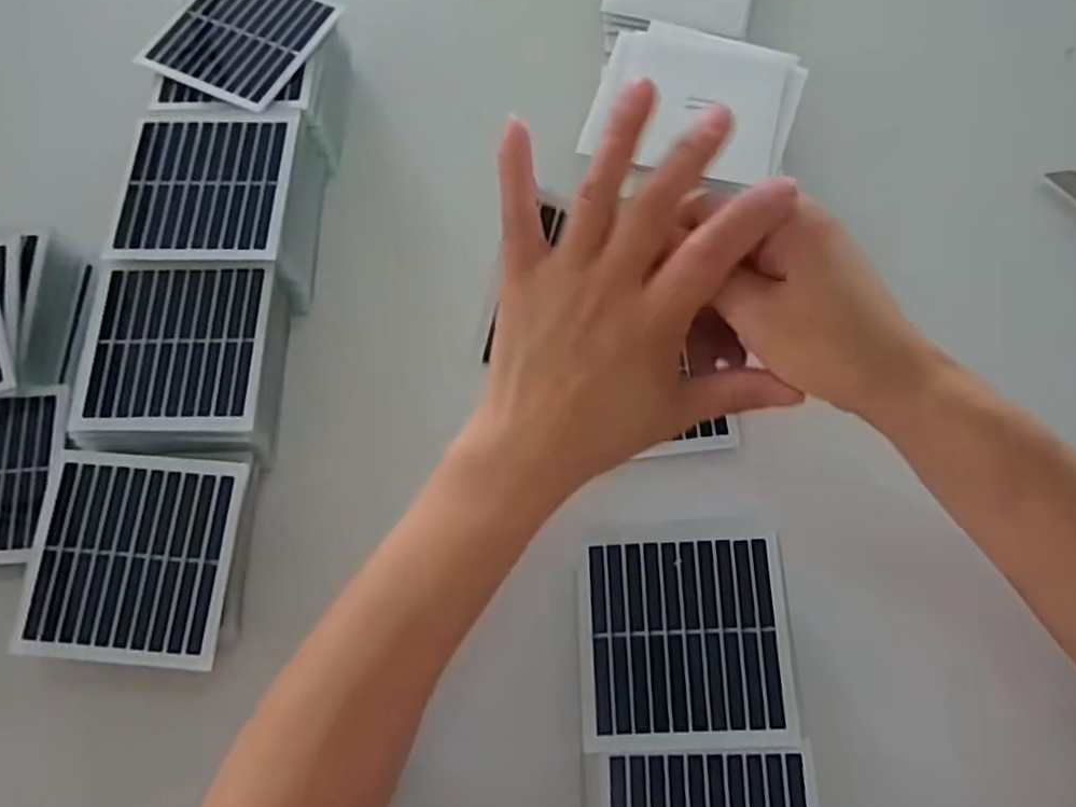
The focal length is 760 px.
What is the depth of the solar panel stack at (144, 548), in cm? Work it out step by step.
Edges: (151, 456), (113, 663)
Physical size ≈ 10.0 cm
Apparent size = √((151 - 113)² + (663 - 456)²) = 210 px
Depth = focal length × physical size / apparent size = 760 × 10.0 / 210 = 36.2 cm
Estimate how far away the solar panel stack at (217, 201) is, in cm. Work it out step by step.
Edges: (117, 213), (321, 212)
Physical size ≈ 11.2 cm
Apparent size = √((321 - 117)² + (213 - 212)²) = 204 px
Depth = focal length × physical size / apparent size = 760 × 11.2 / 204 = 41.7 cm
